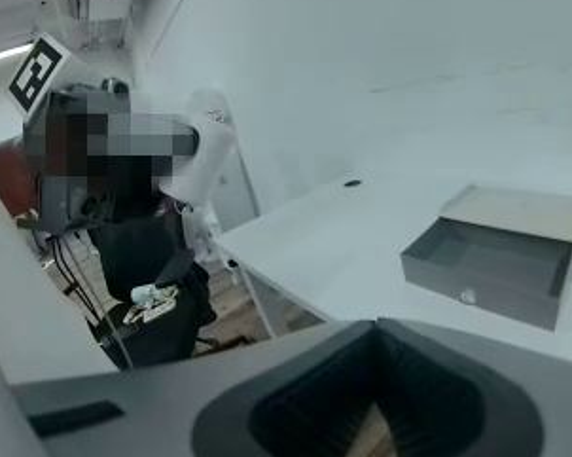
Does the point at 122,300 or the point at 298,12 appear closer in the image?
the point at 298,12

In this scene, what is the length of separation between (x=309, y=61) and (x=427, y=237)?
0.840 m

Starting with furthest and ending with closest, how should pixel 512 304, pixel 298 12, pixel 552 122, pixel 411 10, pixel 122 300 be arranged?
pixel 122 300 > pixel 298 12 > pixel 411 10 > pixel 552 122 > pixel 512 304

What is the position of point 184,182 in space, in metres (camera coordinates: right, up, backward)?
(-0.075, 0.032, -0.215)

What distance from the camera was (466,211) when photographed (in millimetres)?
402

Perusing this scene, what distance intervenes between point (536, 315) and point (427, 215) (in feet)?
1.179

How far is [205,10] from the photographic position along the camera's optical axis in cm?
146.7

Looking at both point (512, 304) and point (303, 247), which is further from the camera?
point (303, 247)

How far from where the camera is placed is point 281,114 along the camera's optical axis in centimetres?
123.2

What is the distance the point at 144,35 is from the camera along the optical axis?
9.181 ft

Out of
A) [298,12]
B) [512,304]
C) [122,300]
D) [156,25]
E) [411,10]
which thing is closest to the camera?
[512,304]

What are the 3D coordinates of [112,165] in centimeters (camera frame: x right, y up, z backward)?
(-15.3, 4.9, -24.4)

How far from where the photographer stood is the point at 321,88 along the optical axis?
960 mm

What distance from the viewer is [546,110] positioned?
1.337 feet

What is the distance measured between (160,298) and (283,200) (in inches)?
29.39

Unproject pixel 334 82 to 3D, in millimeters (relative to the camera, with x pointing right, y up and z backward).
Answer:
(145, 497, -893)

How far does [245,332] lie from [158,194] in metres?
1.384

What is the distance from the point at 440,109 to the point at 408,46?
19.7 cm

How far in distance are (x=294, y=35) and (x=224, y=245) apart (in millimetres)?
806

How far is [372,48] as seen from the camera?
710 millimetres

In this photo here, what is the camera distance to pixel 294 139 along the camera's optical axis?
1.225 meters

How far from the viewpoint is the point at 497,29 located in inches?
16.27

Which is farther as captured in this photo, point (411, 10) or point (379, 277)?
point (411, 10)
